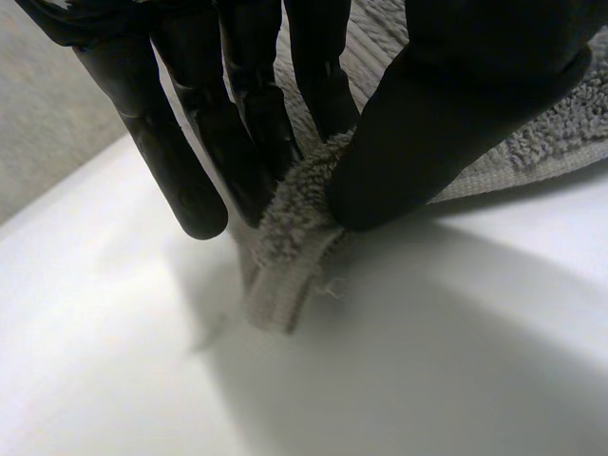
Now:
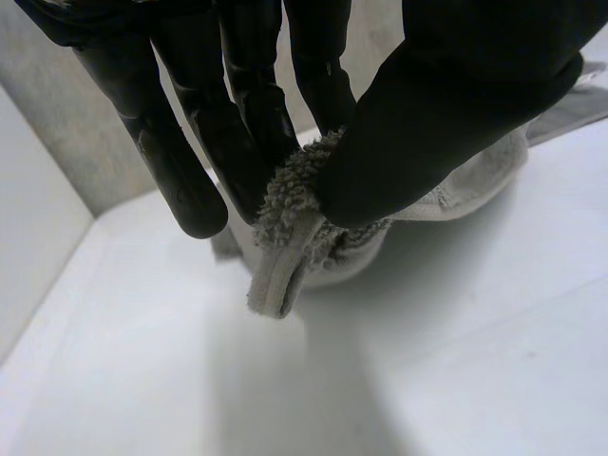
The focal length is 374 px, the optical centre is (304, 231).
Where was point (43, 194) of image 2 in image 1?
out of view
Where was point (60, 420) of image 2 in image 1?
out of view
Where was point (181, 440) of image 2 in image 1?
[83, 376]
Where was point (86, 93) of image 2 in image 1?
out of view
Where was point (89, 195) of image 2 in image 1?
out of view
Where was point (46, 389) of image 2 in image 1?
out of view
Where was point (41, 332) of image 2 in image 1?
out of view
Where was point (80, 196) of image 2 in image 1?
out of view
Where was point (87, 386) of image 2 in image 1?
out of view
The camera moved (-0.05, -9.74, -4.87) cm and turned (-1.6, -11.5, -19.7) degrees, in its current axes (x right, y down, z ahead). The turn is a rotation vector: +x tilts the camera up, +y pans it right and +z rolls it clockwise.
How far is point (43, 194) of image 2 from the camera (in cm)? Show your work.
Same point in image 1: out of view, so can't triangulate
Estimated depth ≈ 54.8 cm
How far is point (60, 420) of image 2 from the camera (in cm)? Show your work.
Same point in image 1: out of view, so can't triangulate
Estimated depth ≈ 26.7 cm
